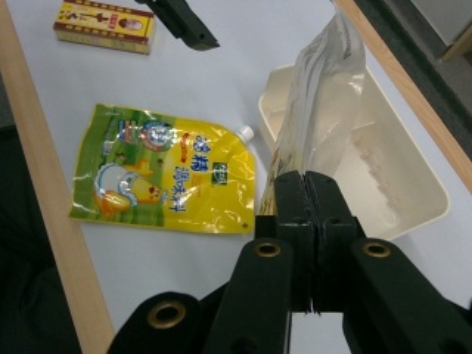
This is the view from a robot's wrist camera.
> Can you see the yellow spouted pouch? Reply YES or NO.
YES.
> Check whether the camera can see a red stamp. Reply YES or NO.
NO.
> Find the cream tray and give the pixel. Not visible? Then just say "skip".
(396, 193)
